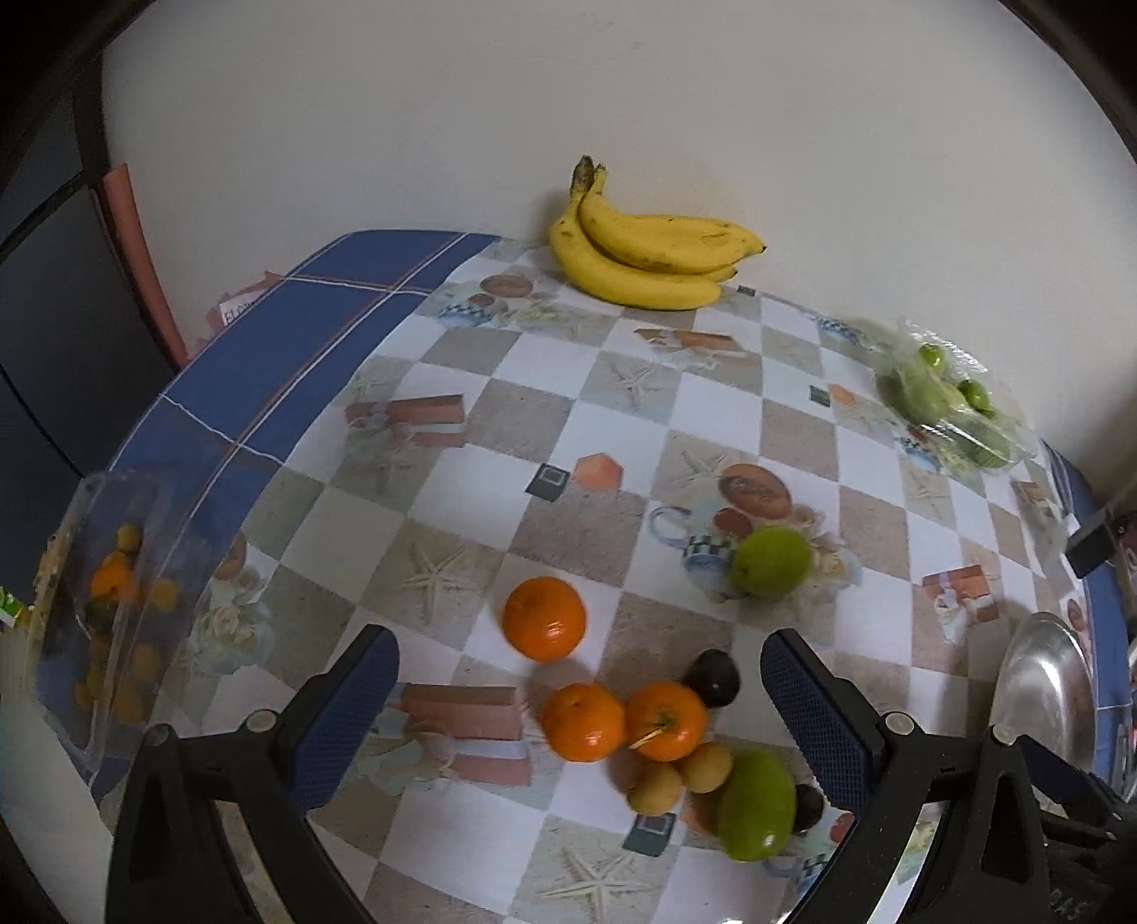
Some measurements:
- If I pad the canvas so the green mango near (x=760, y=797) ends up centred, which side needs no padding, left or right?
- Left
- Sliding the camera sideways to get the green mango out of the shot quickest, which way should it move, right or left?
- Left
